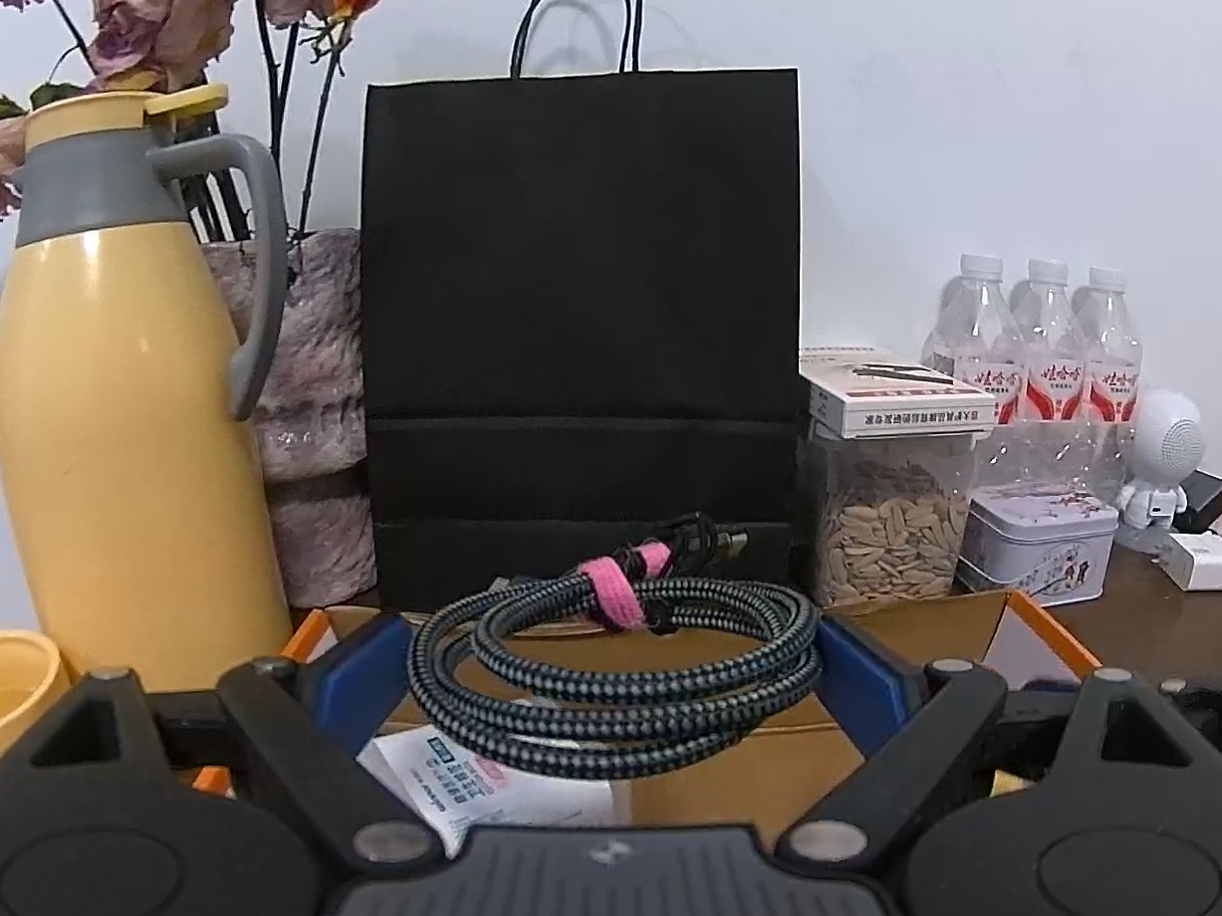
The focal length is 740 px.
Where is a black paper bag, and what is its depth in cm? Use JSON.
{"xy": [581, 254], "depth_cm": 40.3}
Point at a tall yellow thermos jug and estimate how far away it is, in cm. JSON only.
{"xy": [126, 389], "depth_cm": 26.0}
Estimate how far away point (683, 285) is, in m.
0.40
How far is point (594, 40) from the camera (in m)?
0.47
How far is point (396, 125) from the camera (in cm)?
38.5
